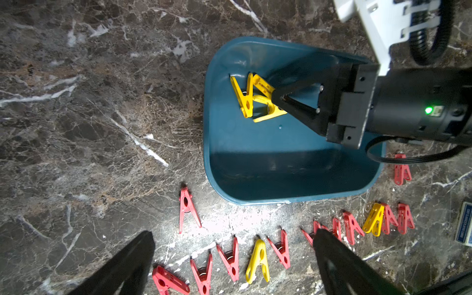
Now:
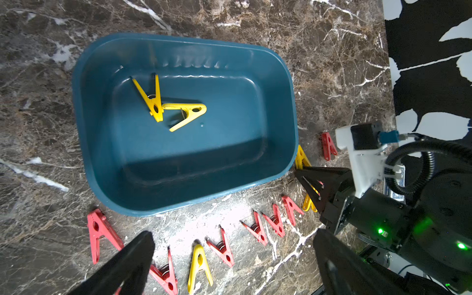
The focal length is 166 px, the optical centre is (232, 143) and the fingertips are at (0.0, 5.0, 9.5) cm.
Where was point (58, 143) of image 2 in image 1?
[166, 125]
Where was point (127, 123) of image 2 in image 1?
[220, 116]
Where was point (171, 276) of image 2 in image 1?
[236, 262]
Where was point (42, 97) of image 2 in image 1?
[161, 84]
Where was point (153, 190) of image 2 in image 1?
[234, 181]
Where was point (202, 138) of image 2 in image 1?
[279, 139]
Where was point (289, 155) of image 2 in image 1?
[366, 176]
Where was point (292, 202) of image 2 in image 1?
[354, 220]
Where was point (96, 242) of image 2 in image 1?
[183, 215]
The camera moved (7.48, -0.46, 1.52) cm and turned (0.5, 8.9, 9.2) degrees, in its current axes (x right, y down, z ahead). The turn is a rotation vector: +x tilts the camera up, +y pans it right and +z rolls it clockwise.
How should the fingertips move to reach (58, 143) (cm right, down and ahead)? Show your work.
Same point in image 1: (166, 125)
Lens distortion: small
Without the rotation = (166, 125) rotated by (-0.5, -8.9, -9.2) degrees = (132, 139)
Disparity in x = 132 - 58 = 74 px
Pixels from centre = 132 - 232 = -100 px
Depth = (focal length · move right - pixels from centre · move ahead) / disparity = (166 · 7.48 - (-100) · 1.52) / 74 = (1241.68 - (-152)) / 74 = 1393.68 / 74 = 18.8 cm
Right of the camera = (x - centre x) · depth / focal length = (58 - 232) · 18.8 / 166 = -19.7 cm
Down from the camera = (y - centre y) · depth / focal length = (143 - 143) · 18.8 / 166 = 0.0 cm
From the fingertips = (right, down, depth) - fingertips = (-19.7, 0.0, 18.8) - (0.0, 5.0, 9.5) = (-19.7, -5.0, 9.3) cm
Would closing now pinch that exact spot? no
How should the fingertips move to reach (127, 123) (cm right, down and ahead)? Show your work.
Same point in image 1: (220, 116)
Lens distortion: small
Without the rotation = (220, 116) rotated by (-0.5, -8.9, -9.2) degrees = (190, 121)
Disparity in x = 190 - 127 = 63 px
Pixels from centre = 190 - 232 = -42 px
Depth = (focal length · move right - pixels from centre · move ahead) / disparity = (166 · 7.48 - (-42) · 1.52) / 63 = (1241.68 - (-63.84)) / 63 = 1305.52 / 63 = 20.7 cm
Right of the camera ≈ -13.1 cm
Down from the camera ≈ -2.3 cm
From the fingertips = (right, down, depth) - fingertips = (-13.1, -2.3, 20.7) - (0.0, 5.0, 9.5) = (-13.1, -7.3, 11.2) cm
Would closing now pinch that exact spot? no
